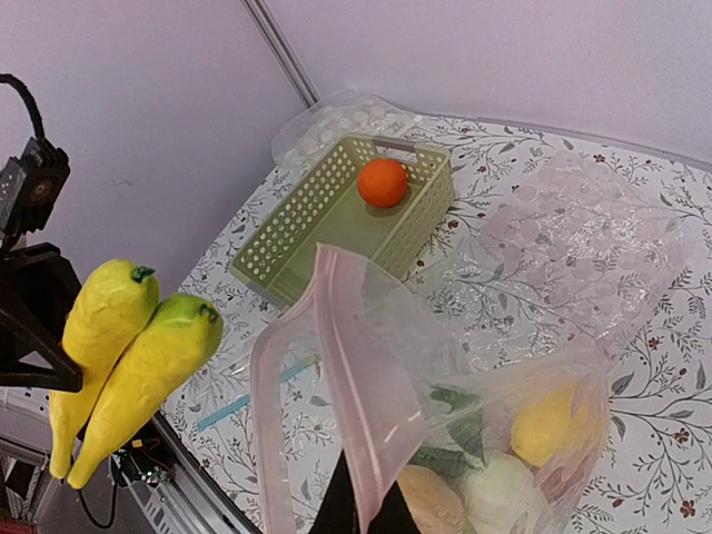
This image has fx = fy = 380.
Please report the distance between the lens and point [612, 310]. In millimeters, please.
Roughly 357 mm from the viewpoint.

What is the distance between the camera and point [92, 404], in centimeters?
16.7 cm from the camera.

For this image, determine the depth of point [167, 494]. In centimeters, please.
43.7 cm from the camera.

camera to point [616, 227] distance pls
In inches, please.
Maybe 15.9 in.

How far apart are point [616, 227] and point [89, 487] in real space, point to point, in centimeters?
I'd say 94.6 cm.

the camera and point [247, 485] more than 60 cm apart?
No

